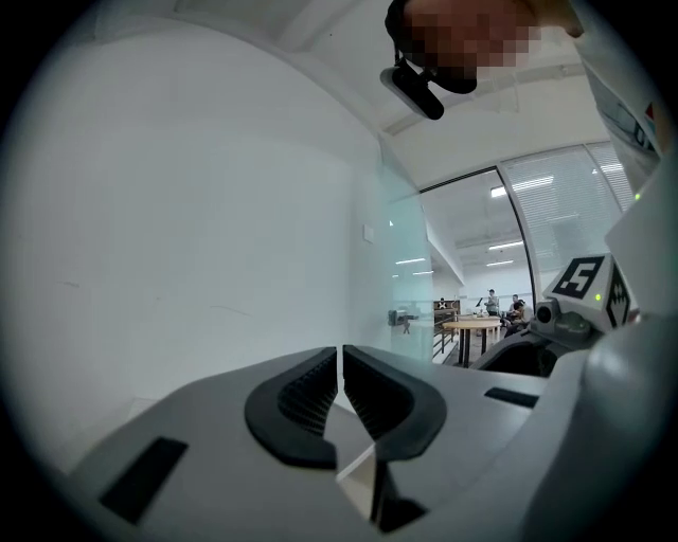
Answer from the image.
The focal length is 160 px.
Q: Along the viewing direction, how far away is the spot at pixel (409,259) (inches)?
A: 41.6 inches
Q: Checking: how far is the spot at pixel (395,161) from my camera right now (inches)?
A: 44.3 inches
Q: Estimate how far the spot at pixel (409,259) lies from the spot at pixel (260,244) in the physical scene. [inches]
A: 37.0 inches
